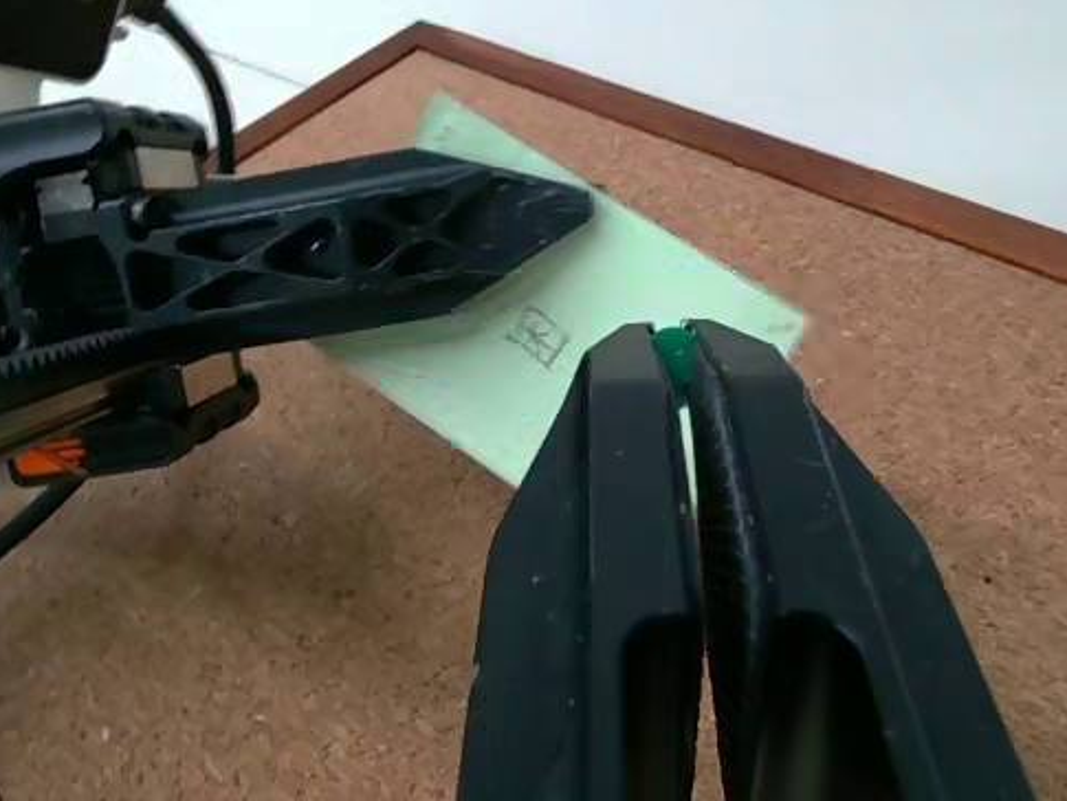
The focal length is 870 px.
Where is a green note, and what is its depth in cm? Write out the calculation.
Position in the image: (614, 295)
Endpoints: (472, 455), (624, 208)
Size in the image = sqrt((624 - 472)**2 + (455 - 208)**2) = 290 px
Actual size ~ 4.7 cm
Distance = focal length * actual size / size in the image = 870 * 4.7 / 290 = 14.1 cm
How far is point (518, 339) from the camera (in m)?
0.141
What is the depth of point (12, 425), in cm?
12.3
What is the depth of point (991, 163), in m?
0.291
